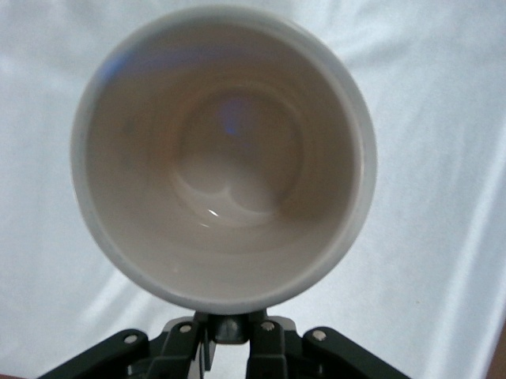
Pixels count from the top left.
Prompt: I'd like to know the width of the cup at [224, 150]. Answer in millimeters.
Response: 101

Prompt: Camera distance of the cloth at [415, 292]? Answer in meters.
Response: 0.30

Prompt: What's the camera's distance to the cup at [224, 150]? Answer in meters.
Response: 0.17

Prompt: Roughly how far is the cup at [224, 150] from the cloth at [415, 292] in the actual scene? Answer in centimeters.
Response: 25

